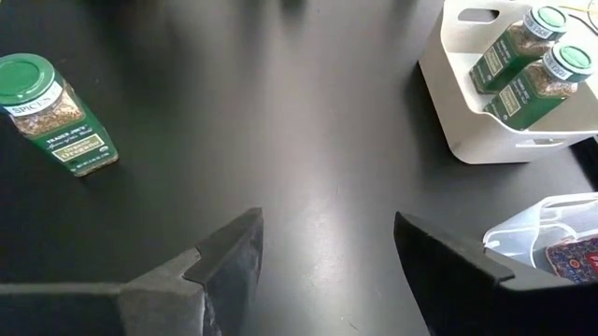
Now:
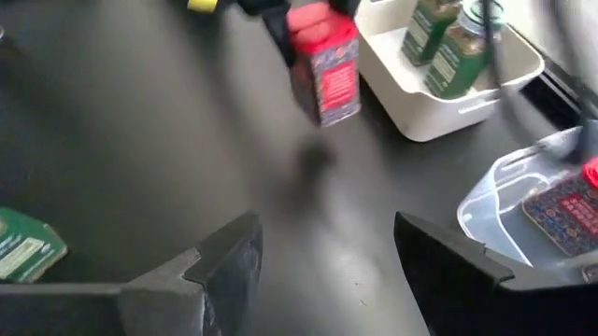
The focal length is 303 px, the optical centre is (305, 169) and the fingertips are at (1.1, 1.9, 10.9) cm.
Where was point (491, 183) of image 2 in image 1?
[534, 219]
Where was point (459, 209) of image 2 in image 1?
[486, 234]
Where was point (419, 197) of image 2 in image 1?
[444, 215]
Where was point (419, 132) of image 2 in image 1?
[468, 153]
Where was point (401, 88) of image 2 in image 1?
[467, 106]
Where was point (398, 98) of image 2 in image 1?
[460, 114]
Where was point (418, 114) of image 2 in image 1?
[475, 134]
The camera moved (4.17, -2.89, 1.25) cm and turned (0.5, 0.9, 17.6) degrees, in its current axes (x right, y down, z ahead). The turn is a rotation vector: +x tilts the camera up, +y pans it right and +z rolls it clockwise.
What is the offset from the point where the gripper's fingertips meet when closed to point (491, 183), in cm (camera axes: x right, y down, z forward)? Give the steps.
Same point in image 1: (534, 219)
Lens distortion: small
With the camera's turn undone = (534, 219) rotated by (-0.5, -0.9, -17.6) degrees = (531, 151)
Parallax in x = 531 - 491 = 40 px
Pixels from centre = 531 - 305 = 226 px
Depth = (focal length * move right - pixels from centre * move ahead) / parallax = (303 * 4.17 - 226 * 1.25) / 40 = (1263.51 - 282.5) / 40 = 981.01 / 40 = 24.5 cm
Right of the camera: about 15.3 cm
Down from the camera: about 1.2 cm
From the fingertips = (right, down, depth) - fingertips = (15.3, 1.2, 24.5) - (1.1, 1.9, 10.9) = (14.2, -0.7, 13.6) cm
Would the fingertips close on that exact spot? no
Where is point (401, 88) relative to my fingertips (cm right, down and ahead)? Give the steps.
Same point in image 1: (467, 106)
Lens distortion: small
With the camera's turn undone = (467, 106) rotated by (-0.5, -0.9, -17.6) degrees = (435, 64)
Parallax in x = 435 - 401 = 34 px
Pixels from centre = 435 - 305 = 130 px
Depth = (focal length * move right - pixels from centre * move ahead) / parallax = (303 * 4.17 - 130 * 1.25) / 34 = (1263.51 - 162.5) / 34 = 1101.01 / 34 = 32.4 cm
Right of the camera = (x - centre x) * depth / focal length = (401 - 305) * 32.4 / 303 = 10.3 cm
Down from the camera = (y - centre y) * depth / focal length = (88 - 169) * 32.4 / 303 = -8.7 cm
From the fingertips = (right, down, depth) - fingertips = (10.3, -8.7, 32.4) - (1.1, 1.9, 10.9) = (9.2, -10.6, 21.5) cm
Would the fingertips close on that exact spot? no
